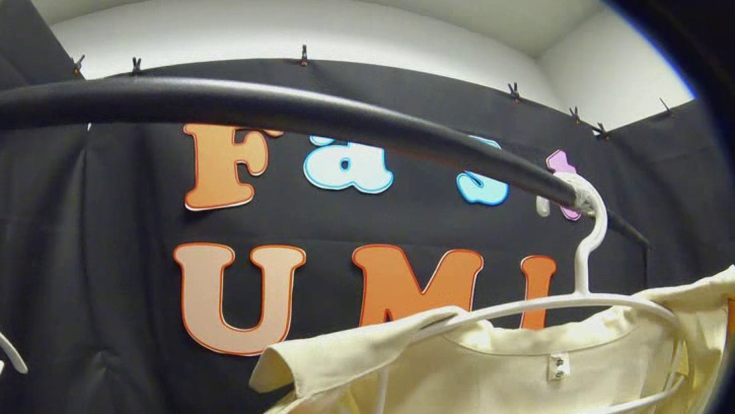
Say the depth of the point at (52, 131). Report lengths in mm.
The depth is 508 mm.
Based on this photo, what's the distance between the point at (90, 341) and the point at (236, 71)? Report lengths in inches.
Roughly 42.5 in.
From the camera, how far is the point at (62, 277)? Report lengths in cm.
Roughly 49.2 cm.
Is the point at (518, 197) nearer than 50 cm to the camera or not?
No.
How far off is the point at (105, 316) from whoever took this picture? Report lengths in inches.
Approximately 22.7 in.
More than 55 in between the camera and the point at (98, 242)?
No.
